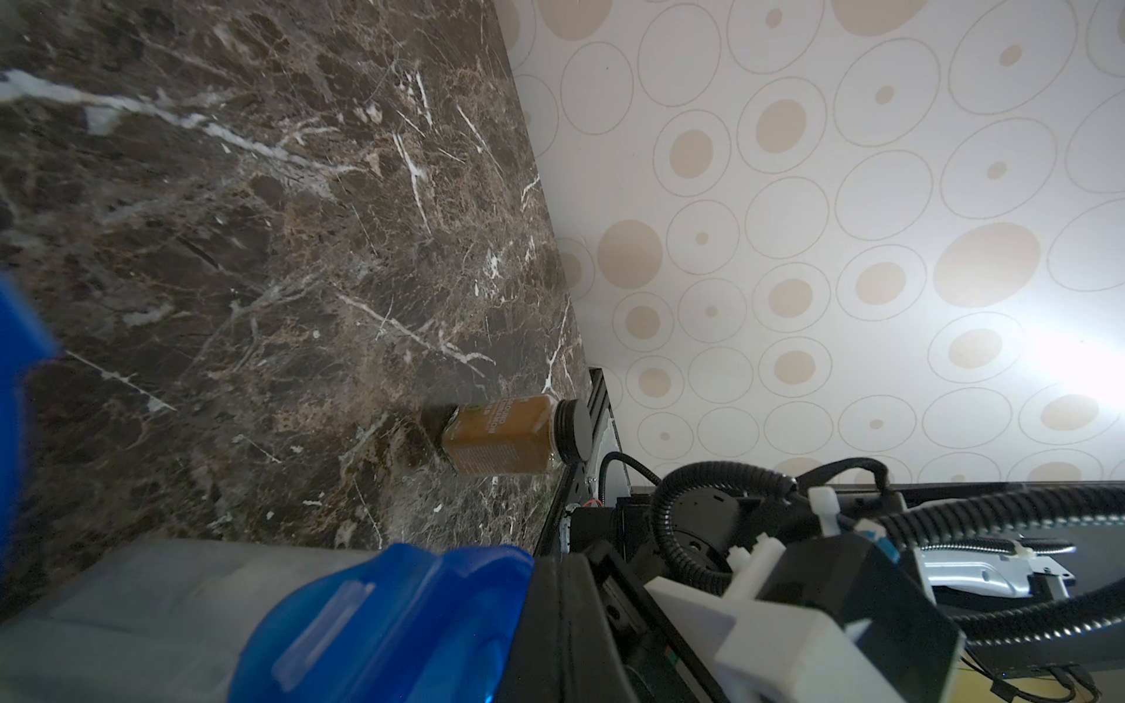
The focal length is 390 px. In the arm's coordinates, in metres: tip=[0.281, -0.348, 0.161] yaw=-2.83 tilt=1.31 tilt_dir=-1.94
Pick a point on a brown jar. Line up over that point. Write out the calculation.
Brown jar: pixel (505, 435)
Spot straight below the gripper: (507, 571)
Offset right in the image ≈ 0.141 m
Offset up in the image ≈ 0.063 m
Image right, in the arm's axes = (cos(yaw), sin(yaw)) = (cos(-2.83), sin(-2.83)) = (-0.952, -0.307)
Image up, in the arm's axes = (-sin(yaw), cos(yaw)) = (0.307, -0.952)
Move = offset right · image right + offset up · image up = 0.141 · (-0.952, -0.307) + 0.063 · (0.307, -0.952) = (-0.115, -0.103) m
Goal = tip + move = (0.281, -0.348) + (-0.115, -0.103) = (0.166, -0.451) m
Length of the move = √((-0.115)² + (-0.103)²) = 0.154 m
Lined up before moving (within 0.02 m)? 0.154 ≥ 0.02, so no
